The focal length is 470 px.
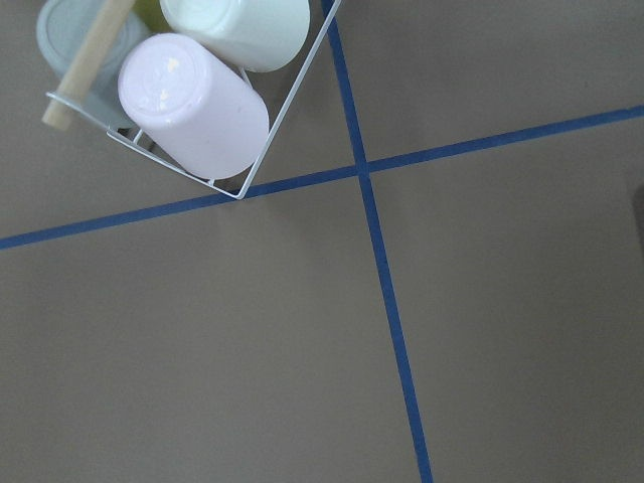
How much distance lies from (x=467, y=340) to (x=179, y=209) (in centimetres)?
27.8

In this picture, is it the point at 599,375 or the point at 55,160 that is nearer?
the point at 599,375

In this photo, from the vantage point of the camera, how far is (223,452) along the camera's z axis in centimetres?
41.0

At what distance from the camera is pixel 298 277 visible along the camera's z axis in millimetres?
413

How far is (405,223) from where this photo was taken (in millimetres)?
410

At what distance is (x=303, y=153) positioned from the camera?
0.417 metres

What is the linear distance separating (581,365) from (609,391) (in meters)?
0.032

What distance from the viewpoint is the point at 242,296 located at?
415 mm

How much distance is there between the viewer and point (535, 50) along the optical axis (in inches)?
16.13

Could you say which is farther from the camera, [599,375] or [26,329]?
[26,329]

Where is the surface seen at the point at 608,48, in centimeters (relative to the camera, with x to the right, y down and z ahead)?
(25.0, -17.1, 40.6)

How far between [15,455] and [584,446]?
1.641ft

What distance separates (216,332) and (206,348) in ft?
0.055

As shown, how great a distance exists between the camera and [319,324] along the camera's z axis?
0.411 metres

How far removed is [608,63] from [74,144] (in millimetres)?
481

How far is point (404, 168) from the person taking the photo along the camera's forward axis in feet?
1.352

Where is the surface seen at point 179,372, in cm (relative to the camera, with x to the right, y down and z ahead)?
(-12.7, 11.4, 41.5)

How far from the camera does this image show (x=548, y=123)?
1.335 ft

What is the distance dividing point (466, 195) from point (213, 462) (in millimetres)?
322

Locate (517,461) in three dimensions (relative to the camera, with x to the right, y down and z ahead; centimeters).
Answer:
(16.6, 18.5, 39.8)
